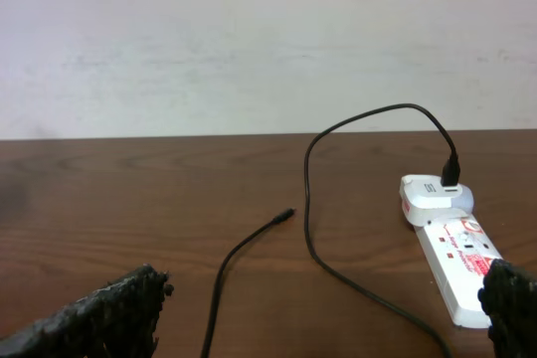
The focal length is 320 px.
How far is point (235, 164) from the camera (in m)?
0.53
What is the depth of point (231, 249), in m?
0.36
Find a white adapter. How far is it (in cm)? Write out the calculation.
Position in the image: (460, 252)
Edge pixels: (427, 260), (484, 234)
Apparent span = √((484 - 427)² + (260 - 234)²) = 63 px
Actual span ≈ 6.6 cm
Depth = focal length × actual span / apparent span = 320 × 6.6 / 63 = 33.5 cm
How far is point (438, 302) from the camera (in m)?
0.29
